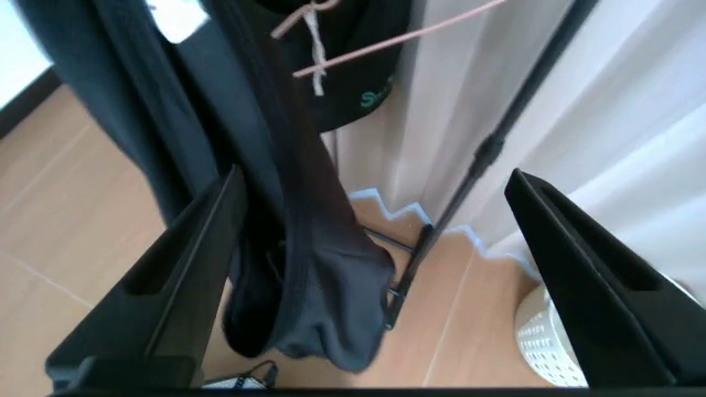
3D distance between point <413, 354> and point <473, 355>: 20cm
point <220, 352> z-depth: 116cm
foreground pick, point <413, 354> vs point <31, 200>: point <413, 354>
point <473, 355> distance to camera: 114cm
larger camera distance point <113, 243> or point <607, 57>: point <113, 243>
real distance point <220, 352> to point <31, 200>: 99cm
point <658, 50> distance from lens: 51cm
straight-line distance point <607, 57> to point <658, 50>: 7cm
